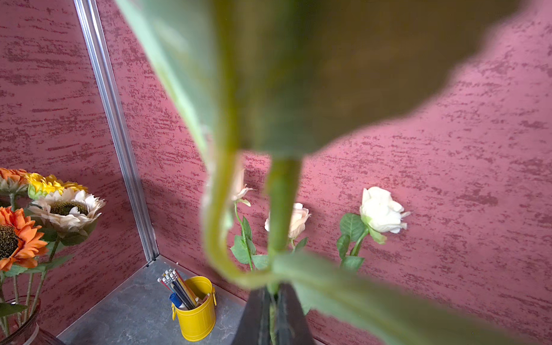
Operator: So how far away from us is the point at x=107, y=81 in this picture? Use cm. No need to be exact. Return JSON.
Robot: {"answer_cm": 54}
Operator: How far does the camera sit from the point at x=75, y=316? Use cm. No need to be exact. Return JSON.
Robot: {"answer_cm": 60}
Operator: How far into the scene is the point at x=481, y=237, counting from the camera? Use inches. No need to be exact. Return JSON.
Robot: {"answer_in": 12}
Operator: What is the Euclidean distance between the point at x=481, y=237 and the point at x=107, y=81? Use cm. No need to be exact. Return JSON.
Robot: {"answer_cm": 87}
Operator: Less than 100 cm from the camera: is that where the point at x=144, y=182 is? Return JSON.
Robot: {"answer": true}
